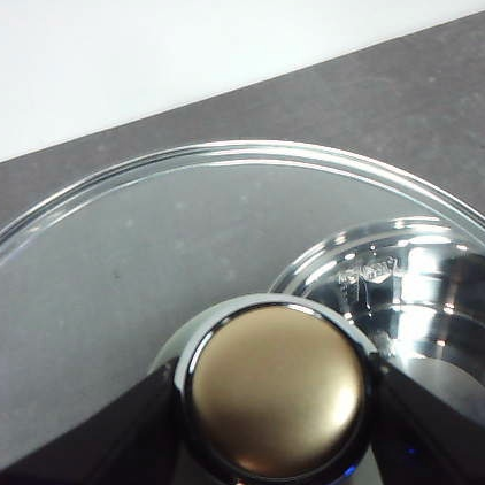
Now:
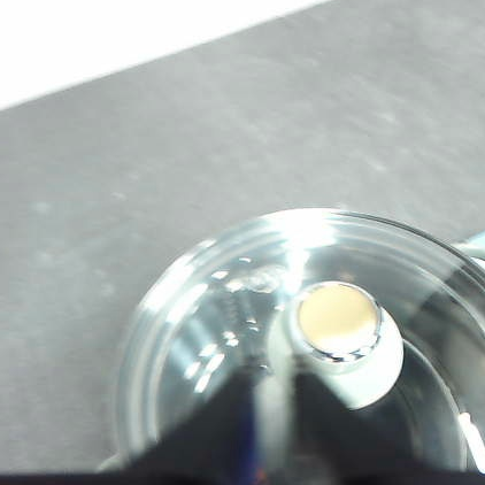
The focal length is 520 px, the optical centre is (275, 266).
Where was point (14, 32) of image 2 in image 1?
[165, 52]
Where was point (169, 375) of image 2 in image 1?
hidden
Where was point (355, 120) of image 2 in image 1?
[471, 134]
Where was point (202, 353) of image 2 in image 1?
hidden
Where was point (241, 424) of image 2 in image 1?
on the gripper
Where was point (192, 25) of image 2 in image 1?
[317, 46]
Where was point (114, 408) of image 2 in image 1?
hidden
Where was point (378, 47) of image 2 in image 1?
out of view
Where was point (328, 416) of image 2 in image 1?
on the gripper
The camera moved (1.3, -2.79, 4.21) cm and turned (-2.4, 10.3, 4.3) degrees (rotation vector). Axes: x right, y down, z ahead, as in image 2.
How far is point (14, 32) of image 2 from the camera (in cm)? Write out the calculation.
Match in image 1: (165, 52)
Lens distortion: small
With the camera's turn undone = (165, 52) rotated by (2.4, -10.3, -4.3) degrees = (41, 25)
Parallax in x = 41 - 14 = 27 px
Pixels from centre = 41 - 275 = -234 px
Depth = (focal length * move right - pixels from centre * move ahead) / parallax = (520 * 1.3 - (-234) * 4.21) / 27 = (676 - (-985.14)) / 27 = 1661.14 / 27 = 61.5 cm
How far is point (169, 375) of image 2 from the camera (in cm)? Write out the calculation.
Match in image 1: hidden, so can't triangulate
Depth by eye: about 32.0 cm
